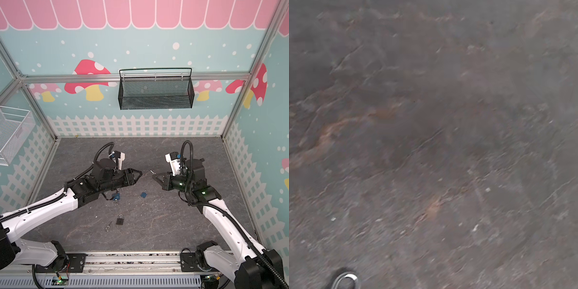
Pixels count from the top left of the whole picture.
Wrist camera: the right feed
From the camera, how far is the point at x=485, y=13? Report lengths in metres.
0.495 m

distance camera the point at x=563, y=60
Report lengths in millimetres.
573 mm

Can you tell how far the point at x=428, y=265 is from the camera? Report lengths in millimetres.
329 mm

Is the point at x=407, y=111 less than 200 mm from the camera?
No

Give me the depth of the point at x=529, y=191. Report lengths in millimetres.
430 mm

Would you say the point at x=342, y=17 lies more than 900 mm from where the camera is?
No

